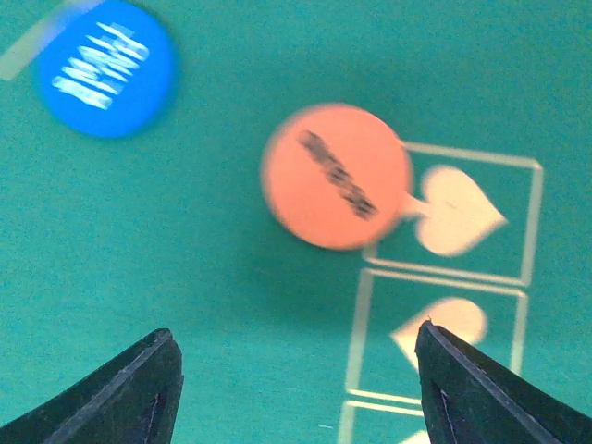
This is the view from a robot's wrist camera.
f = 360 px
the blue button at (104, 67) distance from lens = 12.9 cm
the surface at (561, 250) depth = 12.6 cm
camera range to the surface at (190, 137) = 13.1 cm
